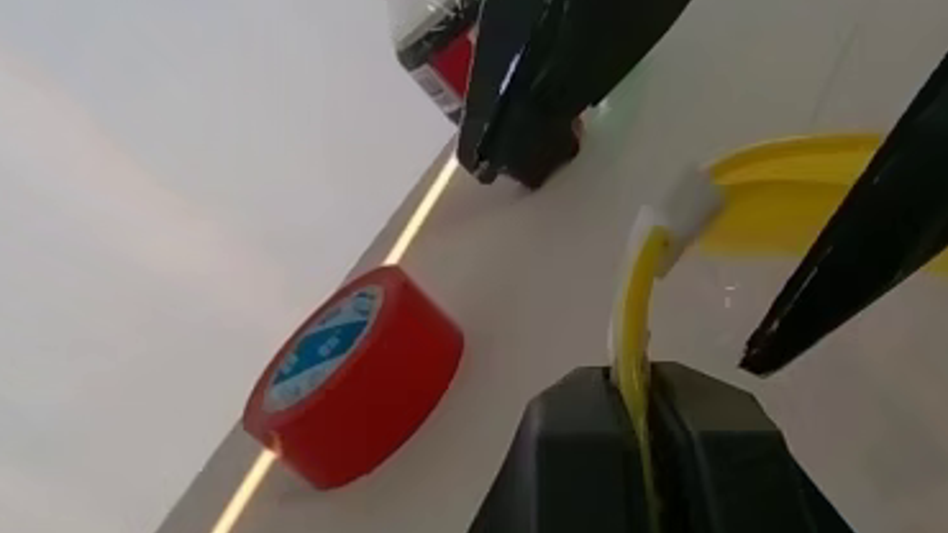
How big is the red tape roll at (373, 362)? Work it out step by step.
True size ≈ 10.9 cm
Endpoints: (280, 455), (433, 303)
Size in the image = √((433 - 280)² + (455 - 303)²) = 216 px
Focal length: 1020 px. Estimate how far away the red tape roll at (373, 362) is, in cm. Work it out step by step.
Depth = focal length · true size / size in the image = 1020 · 10.9 / 216 = 51.5 cm
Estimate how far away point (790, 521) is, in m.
0.069
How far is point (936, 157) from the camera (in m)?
0.097
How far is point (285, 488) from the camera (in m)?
0.574
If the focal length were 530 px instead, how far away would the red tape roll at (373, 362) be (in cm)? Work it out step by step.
Depth = focal length · true size / size in the image = 530 · 10.9 / 216 = 26.7 cm
